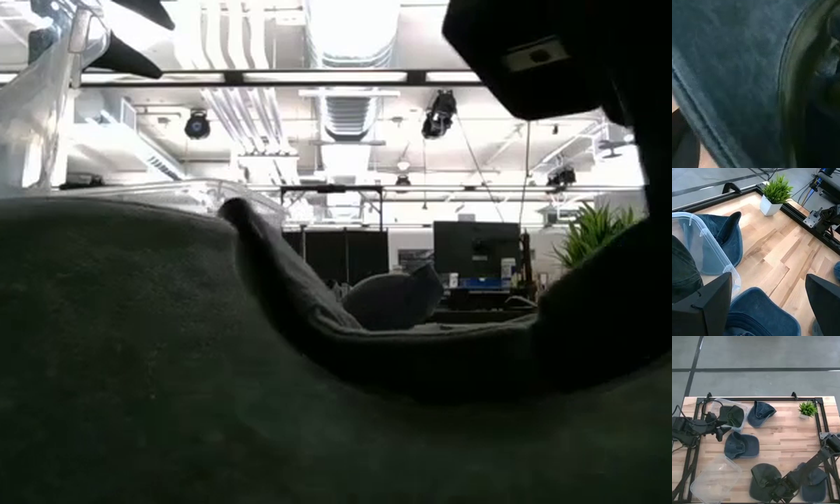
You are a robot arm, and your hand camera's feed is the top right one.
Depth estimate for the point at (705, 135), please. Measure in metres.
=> Roughly 0.087 metres from the viewpoint.
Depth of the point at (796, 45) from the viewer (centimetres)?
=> It's about 11.8 centimetres away.
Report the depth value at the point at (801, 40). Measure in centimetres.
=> Roughly 11.9 centimetres from the viewpoint.
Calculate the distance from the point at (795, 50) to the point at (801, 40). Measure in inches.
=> They're about 0.2 inches apart.
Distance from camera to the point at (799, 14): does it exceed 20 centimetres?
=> No
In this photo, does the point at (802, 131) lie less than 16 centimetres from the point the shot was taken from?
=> Yes
